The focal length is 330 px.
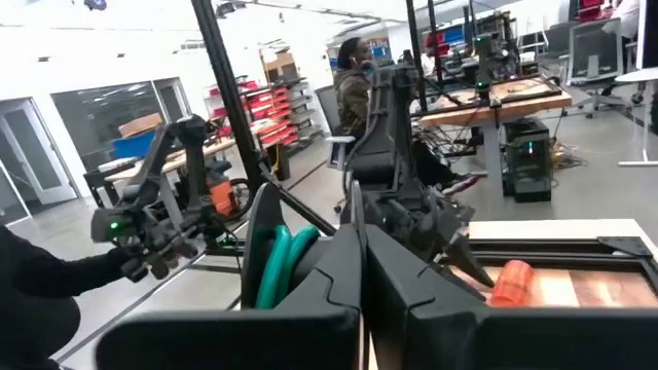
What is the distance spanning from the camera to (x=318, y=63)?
5833mm

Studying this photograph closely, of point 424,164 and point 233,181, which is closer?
point 424,164

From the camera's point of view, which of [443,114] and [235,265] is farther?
[235,265]

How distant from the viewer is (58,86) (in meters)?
4.72

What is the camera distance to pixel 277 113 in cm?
538.9

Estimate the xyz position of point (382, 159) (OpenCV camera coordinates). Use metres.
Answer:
(0.082, -0.034, 0.493)

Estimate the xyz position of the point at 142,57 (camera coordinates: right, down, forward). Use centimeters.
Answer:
(-286.6, -194.6, 512.6)

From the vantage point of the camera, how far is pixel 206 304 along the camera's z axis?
7.140ft

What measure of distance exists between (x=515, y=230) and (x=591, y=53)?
4004mm

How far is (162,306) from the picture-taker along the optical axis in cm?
226.9

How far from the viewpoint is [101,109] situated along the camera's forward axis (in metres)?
4.88

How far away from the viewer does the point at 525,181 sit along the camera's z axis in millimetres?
2483

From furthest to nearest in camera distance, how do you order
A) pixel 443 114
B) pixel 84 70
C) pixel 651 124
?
pixel 84 70
pixel 651 124
pixel 443 114

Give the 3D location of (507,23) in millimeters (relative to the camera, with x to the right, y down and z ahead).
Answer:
(1739, -1538, 3184)

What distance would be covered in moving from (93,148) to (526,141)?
18.090 ft

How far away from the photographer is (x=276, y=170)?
452.8cm

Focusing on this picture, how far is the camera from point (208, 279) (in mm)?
2503

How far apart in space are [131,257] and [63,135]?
5.38 metres

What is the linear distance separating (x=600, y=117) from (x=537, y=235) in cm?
442.0

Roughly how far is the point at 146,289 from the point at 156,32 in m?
4.32

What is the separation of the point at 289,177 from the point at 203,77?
2.48 meters

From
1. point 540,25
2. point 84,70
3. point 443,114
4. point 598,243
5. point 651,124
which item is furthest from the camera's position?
point 84,70

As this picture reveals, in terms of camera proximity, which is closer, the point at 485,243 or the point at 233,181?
the point at 485,243
